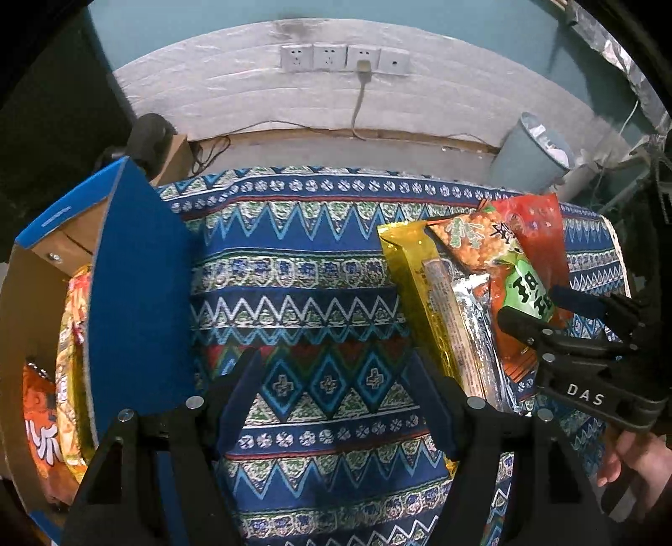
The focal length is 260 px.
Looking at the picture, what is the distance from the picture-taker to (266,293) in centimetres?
18.6

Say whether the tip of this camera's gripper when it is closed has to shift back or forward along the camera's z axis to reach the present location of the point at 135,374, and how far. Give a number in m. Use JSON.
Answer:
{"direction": "back", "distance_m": 0.031}

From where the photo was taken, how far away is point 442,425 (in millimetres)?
71

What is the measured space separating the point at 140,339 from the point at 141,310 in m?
0.017

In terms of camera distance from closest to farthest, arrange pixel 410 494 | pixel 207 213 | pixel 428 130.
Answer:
pixel 410 494 < pixel 207 213 < pixel 428 130

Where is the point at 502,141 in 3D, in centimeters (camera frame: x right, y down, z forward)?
(63.0, -53.4, 70.9)

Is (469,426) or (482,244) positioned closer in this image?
(469,426)

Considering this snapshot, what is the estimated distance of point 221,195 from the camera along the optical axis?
0.217 metres

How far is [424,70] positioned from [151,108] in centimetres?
81.7

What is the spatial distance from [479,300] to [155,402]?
0.242 meters

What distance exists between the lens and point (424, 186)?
225mm

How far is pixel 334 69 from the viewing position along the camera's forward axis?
514mm

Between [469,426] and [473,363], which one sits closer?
[469,426]

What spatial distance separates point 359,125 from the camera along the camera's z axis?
2.334ft

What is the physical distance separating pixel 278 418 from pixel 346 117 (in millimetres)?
804

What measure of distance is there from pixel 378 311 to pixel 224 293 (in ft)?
0.392

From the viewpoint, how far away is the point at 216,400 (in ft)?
0.244

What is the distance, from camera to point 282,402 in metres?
0.166

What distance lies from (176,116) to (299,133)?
1.363ft

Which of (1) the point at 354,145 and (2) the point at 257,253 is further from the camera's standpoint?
(1) the point at 354,145

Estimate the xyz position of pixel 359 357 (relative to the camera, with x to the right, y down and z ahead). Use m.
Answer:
(0.019, 0.057, 0.190)

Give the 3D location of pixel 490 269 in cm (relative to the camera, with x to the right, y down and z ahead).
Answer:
(12.4, -1.1, 17.8)

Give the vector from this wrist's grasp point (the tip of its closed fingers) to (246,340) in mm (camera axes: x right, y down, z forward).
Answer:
(-62, 6, 42)

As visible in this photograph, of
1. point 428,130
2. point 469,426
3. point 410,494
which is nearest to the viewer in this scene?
point 469,426

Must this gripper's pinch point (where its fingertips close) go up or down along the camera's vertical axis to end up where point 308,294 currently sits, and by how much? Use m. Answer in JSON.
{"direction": "up", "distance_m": 0.027}

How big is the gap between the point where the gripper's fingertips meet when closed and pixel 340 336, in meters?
0.062

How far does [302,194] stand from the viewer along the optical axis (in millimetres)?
215
